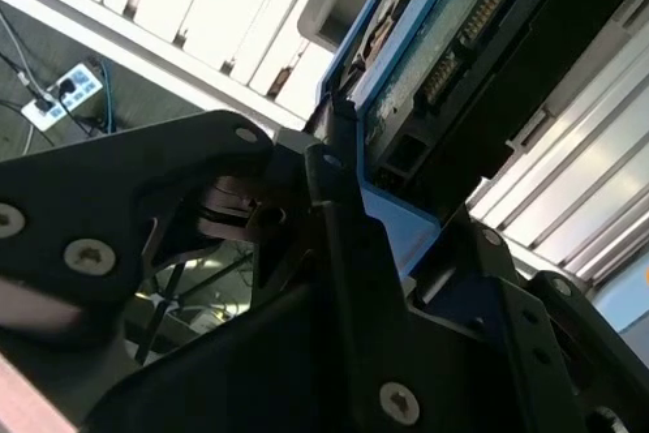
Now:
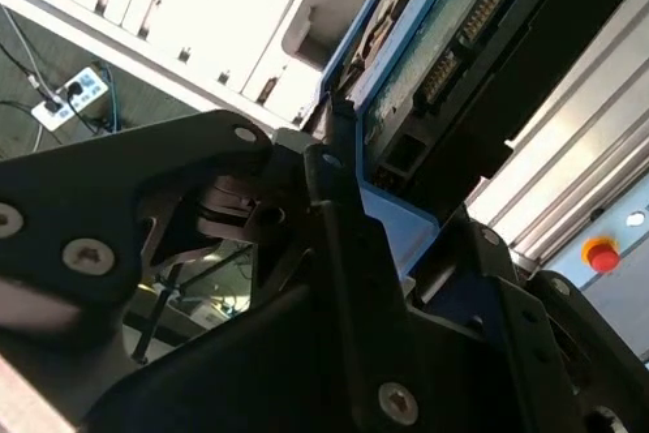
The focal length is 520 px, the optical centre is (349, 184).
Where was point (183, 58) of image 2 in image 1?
[178, 42]
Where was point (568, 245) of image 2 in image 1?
[631, 266]
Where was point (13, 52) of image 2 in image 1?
[1, 47]
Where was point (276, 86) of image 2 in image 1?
[290, 77]
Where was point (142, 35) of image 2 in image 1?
[129, 15]
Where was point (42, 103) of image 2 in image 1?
[32, 102]
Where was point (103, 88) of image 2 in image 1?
[97, 85]
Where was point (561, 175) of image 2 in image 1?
[625, 183]
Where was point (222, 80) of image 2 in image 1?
[225, 70]
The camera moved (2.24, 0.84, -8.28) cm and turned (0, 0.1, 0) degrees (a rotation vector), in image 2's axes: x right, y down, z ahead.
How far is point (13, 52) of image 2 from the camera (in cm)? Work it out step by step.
Match in image 1: (1, 47)
Lens distortion: small
Without the rotation = (1, 47) rotated by (0, -0.1, 0) degrees = (0, 47)
Parallax in x = 0 - 13 = -13 px
Pixels from centre = 0 - 349 = -349 px
Depth = (focal length * move right - pixels from centre * move ahead) / parallax = (520 * 2.24 - (-349) * (-8.28)) / (-13) = (1164.8 - 2889.72) / (-13) = -1724.92 / (-13) = 132.7 cm
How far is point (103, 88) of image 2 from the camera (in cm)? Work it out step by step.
Match in image 1: (97, 85)
Lens distortion: small
Without the rotation = (97, 85) rotated by (0, -0.1, 0) degrees = (96, 85)
Parallax in x = 96 - 103 = -7 px, too small to triangulate
Depth ≈ 136.2 cm
